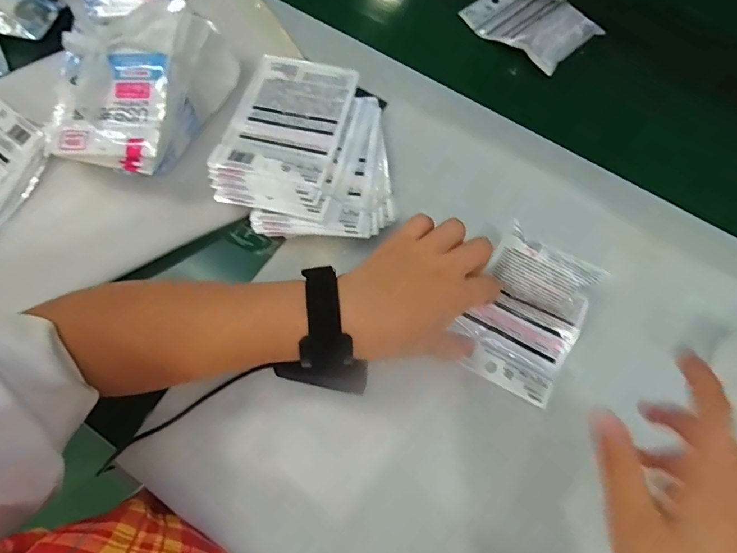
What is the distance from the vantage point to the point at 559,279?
353 millimetres

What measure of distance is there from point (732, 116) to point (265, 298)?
25.47 inches

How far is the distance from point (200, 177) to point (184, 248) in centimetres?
6.6

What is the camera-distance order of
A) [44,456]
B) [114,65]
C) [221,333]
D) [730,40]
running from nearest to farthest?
[44,456]
[221,333]
[114,65]
[730,40]

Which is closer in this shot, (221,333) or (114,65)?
(221,333)

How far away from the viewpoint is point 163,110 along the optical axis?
1.237ft

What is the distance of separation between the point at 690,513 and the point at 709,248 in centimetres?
33.8

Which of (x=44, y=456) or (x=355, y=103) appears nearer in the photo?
(x=44, y=456)

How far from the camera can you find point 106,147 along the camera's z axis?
1.228 ft

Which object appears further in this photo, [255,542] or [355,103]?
[355,103]

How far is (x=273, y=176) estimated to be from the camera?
1.287 feet

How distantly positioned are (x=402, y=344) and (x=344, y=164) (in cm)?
18.3

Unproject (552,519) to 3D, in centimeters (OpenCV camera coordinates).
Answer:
(13.4, 17.7, 32.5)

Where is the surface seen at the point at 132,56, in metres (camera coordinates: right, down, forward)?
(-0.204, -0.190, 0.386)

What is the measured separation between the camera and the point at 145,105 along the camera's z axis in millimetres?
376

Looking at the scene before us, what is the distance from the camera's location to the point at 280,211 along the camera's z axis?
387 mm

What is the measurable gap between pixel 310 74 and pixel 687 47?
0.51 metres

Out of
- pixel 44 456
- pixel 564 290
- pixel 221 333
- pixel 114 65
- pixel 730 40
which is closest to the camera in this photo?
pixel 44 456

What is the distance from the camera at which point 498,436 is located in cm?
34.3

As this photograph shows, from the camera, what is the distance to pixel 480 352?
369mm

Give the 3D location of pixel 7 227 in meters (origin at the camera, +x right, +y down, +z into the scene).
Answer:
(-0.323, -0.044, 0.399)

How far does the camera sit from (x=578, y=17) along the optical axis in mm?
470

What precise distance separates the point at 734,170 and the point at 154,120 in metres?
0.69
